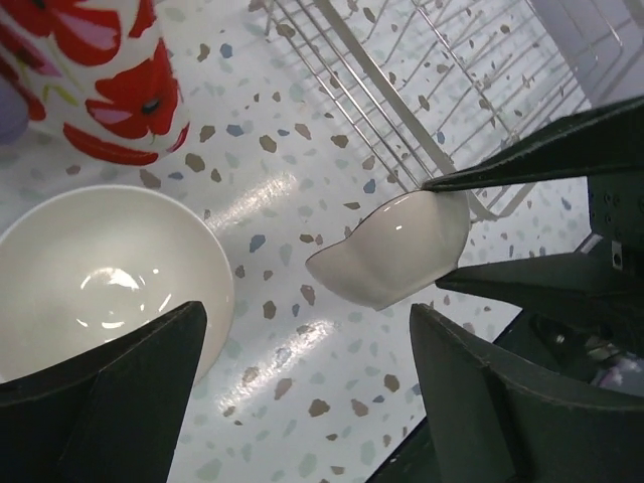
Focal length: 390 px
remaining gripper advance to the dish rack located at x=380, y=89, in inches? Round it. About 9 inches.
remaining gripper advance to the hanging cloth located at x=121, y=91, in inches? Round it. About 3 inches.
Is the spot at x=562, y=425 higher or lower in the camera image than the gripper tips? The spot at x=562, y=425 is lower in the camera image.
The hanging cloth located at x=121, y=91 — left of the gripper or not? Yes.
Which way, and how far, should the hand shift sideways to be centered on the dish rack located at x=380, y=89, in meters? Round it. My estimate is 0.05 meters right.
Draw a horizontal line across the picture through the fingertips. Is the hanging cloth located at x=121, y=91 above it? Yes.
